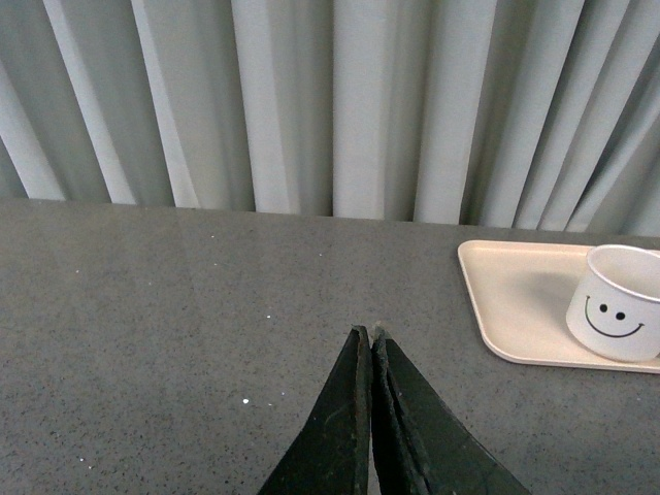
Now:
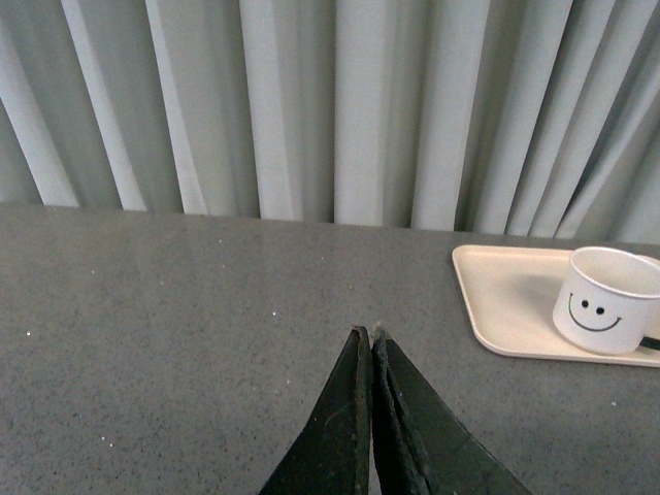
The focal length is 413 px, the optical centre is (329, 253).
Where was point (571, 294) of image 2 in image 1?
[588, 297]
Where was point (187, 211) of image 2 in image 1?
[178, 205]
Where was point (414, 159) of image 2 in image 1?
[417, 149]
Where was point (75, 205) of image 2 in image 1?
[61, 199]
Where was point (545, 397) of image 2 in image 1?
[559, 410]
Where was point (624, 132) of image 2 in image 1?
[643, 120]
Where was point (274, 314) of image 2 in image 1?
[269, 317]
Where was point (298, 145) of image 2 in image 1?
[294, 135]
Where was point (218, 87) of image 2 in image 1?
[208, 73]
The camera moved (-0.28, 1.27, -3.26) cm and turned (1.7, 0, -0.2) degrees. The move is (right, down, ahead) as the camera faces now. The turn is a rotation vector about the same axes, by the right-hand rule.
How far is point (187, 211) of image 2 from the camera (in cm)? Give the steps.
In image 1: (178, 205)
Lens distortion: small
With the camera's turn undone = (178, 205) rotated by (-1.7, 0, 0.2) degrees = (179, 217)
Disparity in x = 179 - 187 = -8 px, too small to triangulate
Depth by eye ~ 72.3 cm
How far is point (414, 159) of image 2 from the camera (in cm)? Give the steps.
In image 1: (417, 149)
Lens distortion: small
With the camera's turn undone = (417, 149) rotated by (-1.7, 0, 0.2) degrees = (417, 162)
Disparity in x = 417 - 414 = 3 px, too small to triangulate
Depth by eye ~ 64.9 cm
